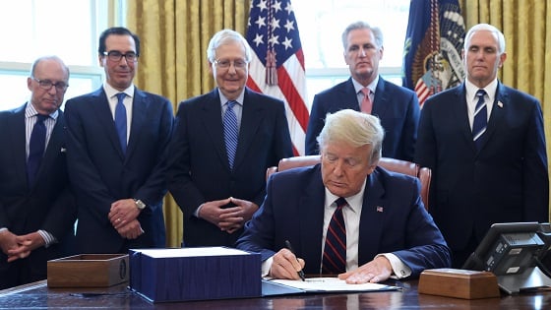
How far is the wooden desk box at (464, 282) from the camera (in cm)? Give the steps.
Opposite edges: (418, 281), (499, 287)
Physical span ~ 25.2 cm
Span in pixels = sqrt((499 - 418)**2 + (287 - 281)**2) = 81 px
Focal length ~ 800 px
Distance = focal length * physical span / span in pixels = 800 * 25.2 / 81 = 248.9 cm
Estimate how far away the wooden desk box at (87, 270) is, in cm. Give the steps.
Opposite edges: (47, 270), (128, 270)
Physical span ~ 27.6 cm
Span in pixels = 128 - 47 = 81 px
Distance = focal length * physical span / span in pixels = 800 * 27.6 / 81 = 272.6 cm
